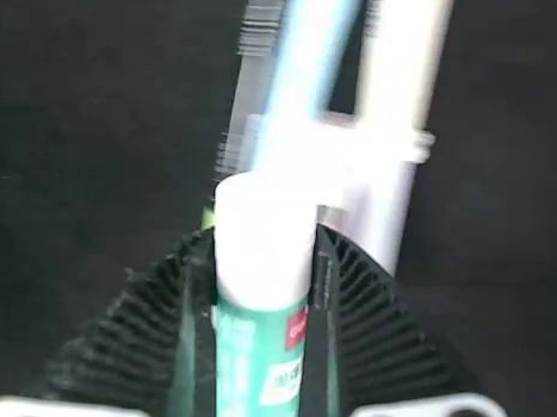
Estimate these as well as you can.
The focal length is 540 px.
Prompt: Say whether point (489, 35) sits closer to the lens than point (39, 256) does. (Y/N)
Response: Y

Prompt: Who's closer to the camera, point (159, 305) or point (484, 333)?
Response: point (159, 305)

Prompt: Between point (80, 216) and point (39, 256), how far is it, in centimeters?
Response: approximately 2.5 centimeters

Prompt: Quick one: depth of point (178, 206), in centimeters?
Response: approximately 17.8 centimeters

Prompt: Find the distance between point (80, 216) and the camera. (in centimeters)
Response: approximately 18.3 centimeters

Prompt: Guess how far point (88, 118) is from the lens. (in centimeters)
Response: approximately 16.3 centimeters

